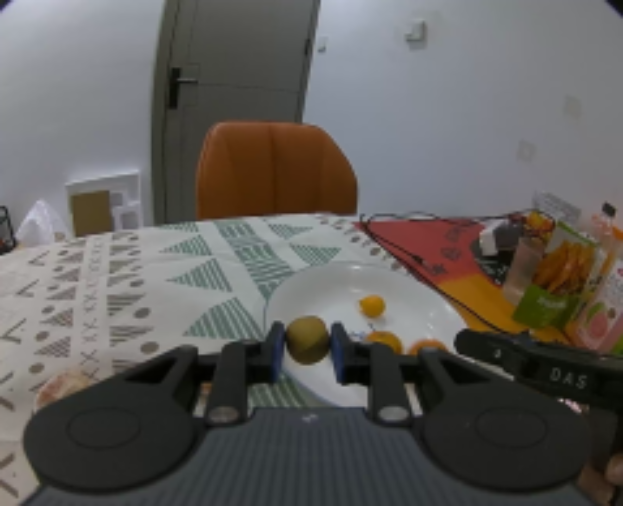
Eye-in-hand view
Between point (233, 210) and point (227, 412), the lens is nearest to point (227, 412).
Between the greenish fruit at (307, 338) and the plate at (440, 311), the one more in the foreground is the greenish fruit.
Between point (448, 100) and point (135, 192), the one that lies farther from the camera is point (135, 192).
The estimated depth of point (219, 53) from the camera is 1.218 m.
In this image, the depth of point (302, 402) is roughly 0.213 m.
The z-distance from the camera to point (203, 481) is 0.038 m.
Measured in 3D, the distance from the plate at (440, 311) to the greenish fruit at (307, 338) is 0.218 m.
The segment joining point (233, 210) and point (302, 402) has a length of 0.540 m.
